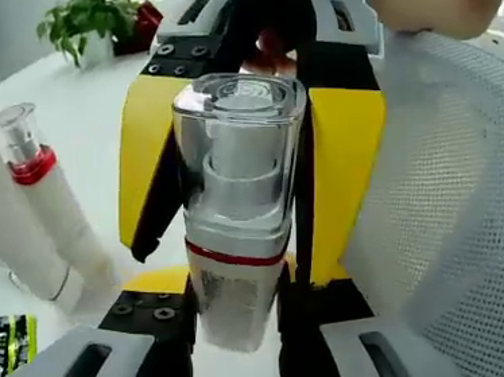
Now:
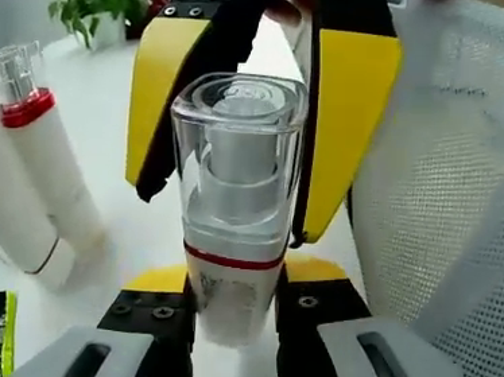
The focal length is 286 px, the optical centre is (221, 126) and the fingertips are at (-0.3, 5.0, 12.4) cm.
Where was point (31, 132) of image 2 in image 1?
[39, 188]
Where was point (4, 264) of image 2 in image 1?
[22, 292]
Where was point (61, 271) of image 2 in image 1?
[73, 295]
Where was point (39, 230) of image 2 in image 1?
[53, 266]
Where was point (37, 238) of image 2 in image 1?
[52, 274]
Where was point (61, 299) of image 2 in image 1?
[74, 318]
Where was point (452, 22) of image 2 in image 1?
[425, 57]
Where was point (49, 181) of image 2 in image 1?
[56, 223]
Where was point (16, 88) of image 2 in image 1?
[23, 150]
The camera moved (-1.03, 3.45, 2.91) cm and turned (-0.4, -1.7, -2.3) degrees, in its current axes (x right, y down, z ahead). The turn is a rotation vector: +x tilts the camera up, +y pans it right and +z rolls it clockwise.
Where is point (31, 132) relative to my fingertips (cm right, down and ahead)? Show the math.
Same point in image 1: (39, 188)
Lens distortion: too large to triangulate
Depth: about 14.9 cm
Right of the camera: about -11.8 cm
Down from the camera: about 0.4 cm
Offset = (right, down, depth) - fingertips = (-11.8, 0.4, 14.9) - (-0.3, 5.0, 12.4) = (-11.5, -4.6, 2.5) cm
Between the fingers? no
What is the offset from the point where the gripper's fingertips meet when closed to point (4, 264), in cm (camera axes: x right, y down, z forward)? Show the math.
Same point in image 1: (22, 292)
Lens distortion: too large to triangulate
Depth: about 17.6 cm
Right of the camera: about -19.2 cm
Down from the camera: about 12.2 cm
Offset = (right, down, depth) - fingertips = (-19.2, 12.2, 17.6) - (-0.3, 5.0, 12.4) = (-18.9, 7.2, 5.2) cm
Between the fingers? no
